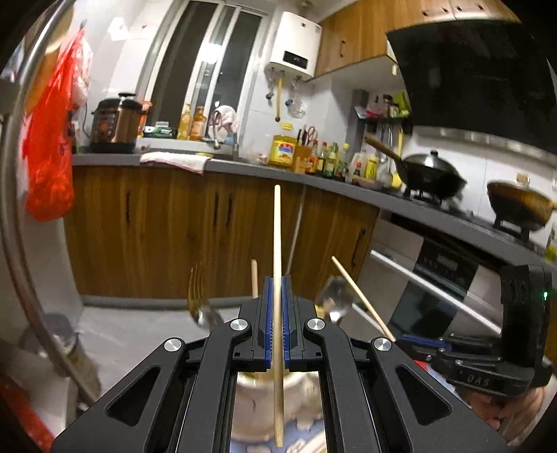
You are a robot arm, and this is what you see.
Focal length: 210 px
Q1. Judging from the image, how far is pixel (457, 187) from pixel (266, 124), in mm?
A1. Roughly 1263 mm.

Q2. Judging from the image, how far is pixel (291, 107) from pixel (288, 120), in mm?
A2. Roughly 109 mm.

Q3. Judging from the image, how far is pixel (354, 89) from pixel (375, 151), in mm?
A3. Roughly 544 mm.

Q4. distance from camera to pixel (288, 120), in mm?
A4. Maybe 1458 mm.

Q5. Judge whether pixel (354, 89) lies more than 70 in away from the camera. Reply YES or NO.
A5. NO

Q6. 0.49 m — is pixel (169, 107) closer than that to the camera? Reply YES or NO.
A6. NO

